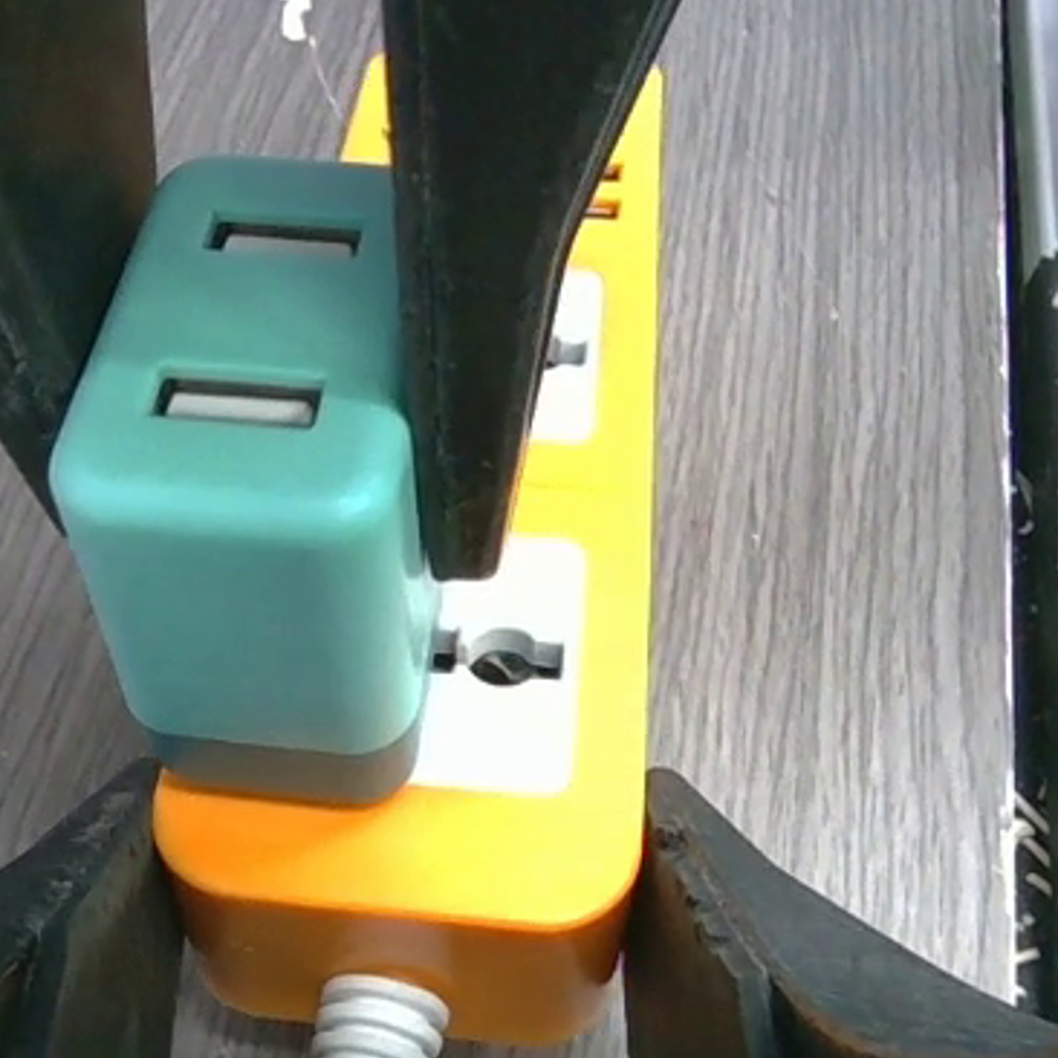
With scissors working up from the picture's bottom, which of the orange socket strip at (446, 888) or the teal plug at (232, 461) do they reach first?
the orange socket strip
Tearing strips off a print of this image starting at its bottom, which of the teal plug at (232, 461) or the orange socket strip at (446, 888) is torn away first?
the orange socket strip
If you cut the photo vertically between the orange socket strip at (446, 888) and the teal plug at (232, 461), would the teal plug at (232, 461) be on the left-hand piece?
yes
To spot the teal plug at (232, 461) near the beginning of an edge-to-edge sweep of the photo, should the sweep begin at the right or left edge?
left
